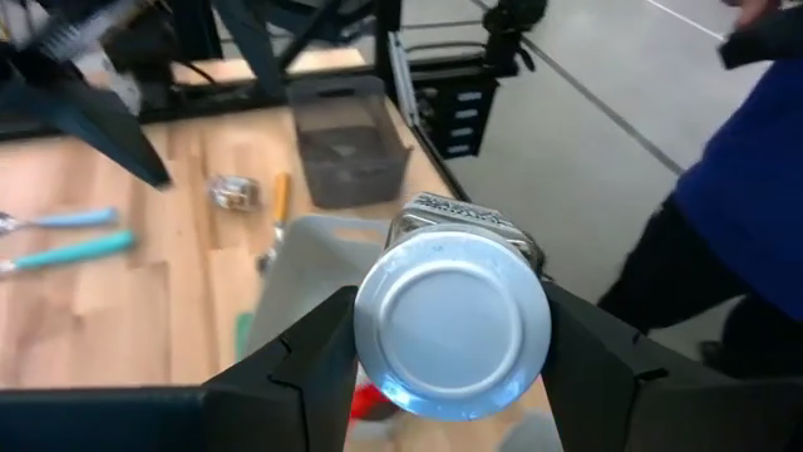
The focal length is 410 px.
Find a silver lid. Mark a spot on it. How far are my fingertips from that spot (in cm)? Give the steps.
Where the fingertips would meet: at (442, 300), depth ≈ 11.0 cm
Silver lid: at (453, 322), depth ≈ 8.8 cm
Ahead = object depth - fingertip depth = 8.8 - 11.0 = -2.2 cm
Right of the fingertips ≈ 0.0 cm
Down from the fingertips ≈ 0.1 cm
Straight-line distance = √(ahead² + right² + down²) = √((-2.2)² + 0.0² + 0.1²) = 2.2 cm
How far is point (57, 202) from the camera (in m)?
0.499
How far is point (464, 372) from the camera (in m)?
0.089
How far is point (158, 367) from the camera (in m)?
0.376
